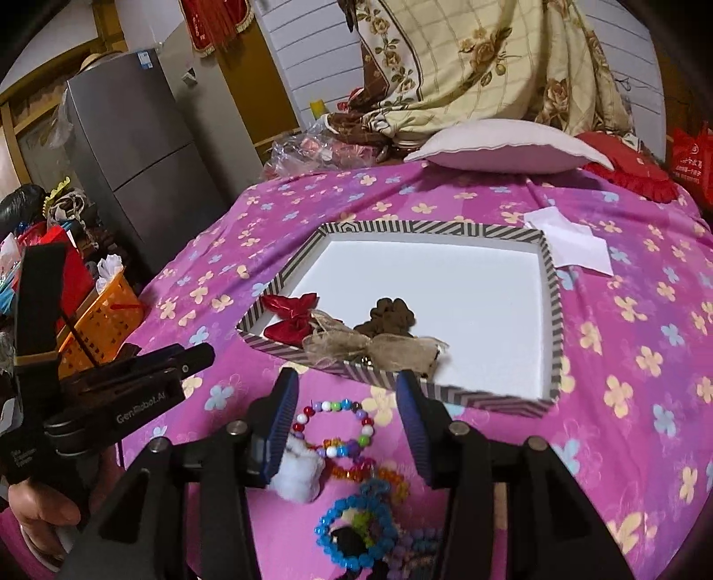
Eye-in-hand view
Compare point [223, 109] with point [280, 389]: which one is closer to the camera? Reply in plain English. It's point [280, 389].
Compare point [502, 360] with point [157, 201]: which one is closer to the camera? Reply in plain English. It's point [502, 360].
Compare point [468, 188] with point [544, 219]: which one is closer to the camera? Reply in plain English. It's point [544, 219].
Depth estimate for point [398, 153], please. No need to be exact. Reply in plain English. Somewhere near 81 centimeters.
